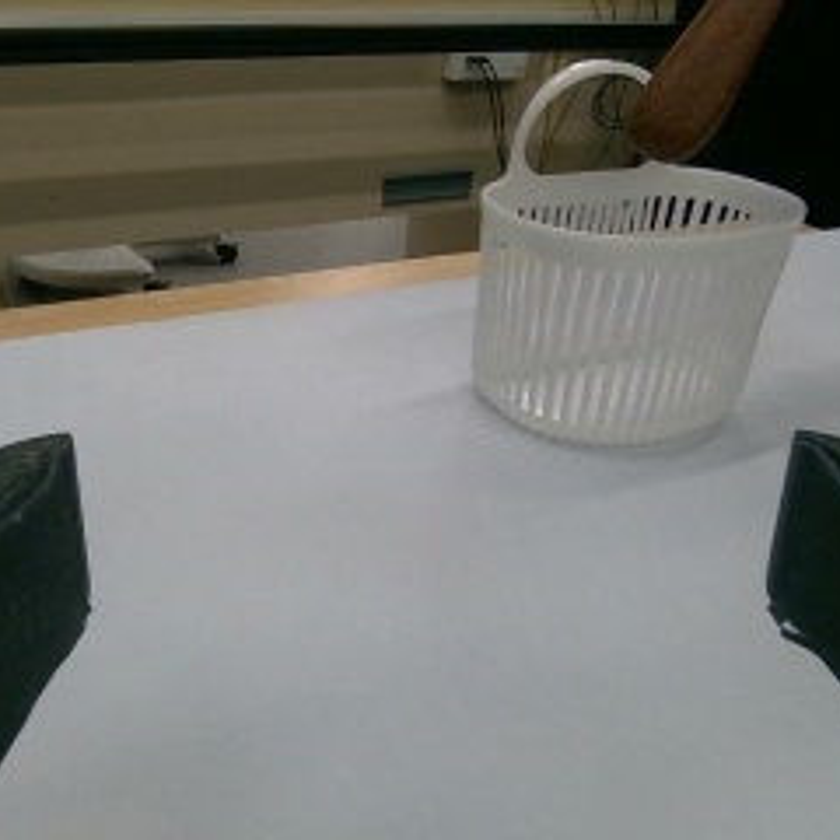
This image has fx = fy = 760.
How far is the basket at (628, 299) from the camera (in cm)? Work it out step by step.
Actual size ≈ 12.4 cm
Edges: (480, 210), (765, 315)
Size in pixels = sqrt((765 - 480)^2 + (315 - 210)^2) = 304 px
Depth = focal length * actual size / size in pixels = 760 * 12.4 / 304 = 31.0 cm
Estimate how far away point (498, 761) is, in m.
0.197
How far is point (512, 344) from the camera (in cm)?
32.0
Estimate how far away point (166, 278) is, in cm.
203.3
